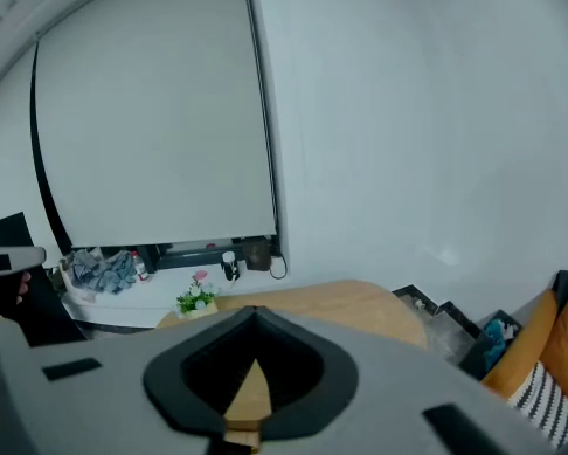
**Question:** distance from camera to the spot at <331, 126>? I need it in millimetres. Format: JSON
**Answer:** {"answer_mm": 706}

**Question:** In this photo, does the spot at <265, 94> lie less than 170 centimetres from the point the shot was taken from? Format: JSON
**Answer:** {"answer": true}

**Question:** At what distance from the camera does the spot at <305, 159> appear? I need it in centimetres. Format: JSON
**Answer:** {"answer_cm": 73.9}

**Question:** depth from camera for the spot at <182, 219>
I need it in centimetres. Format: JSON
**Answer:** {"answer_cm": 88.7}

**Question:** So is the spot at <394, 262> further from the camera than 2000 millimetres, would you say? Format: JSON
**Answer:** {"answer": false}

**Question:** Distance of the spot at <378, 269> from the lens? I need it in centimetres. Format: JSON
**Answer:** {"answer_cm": 101.7}

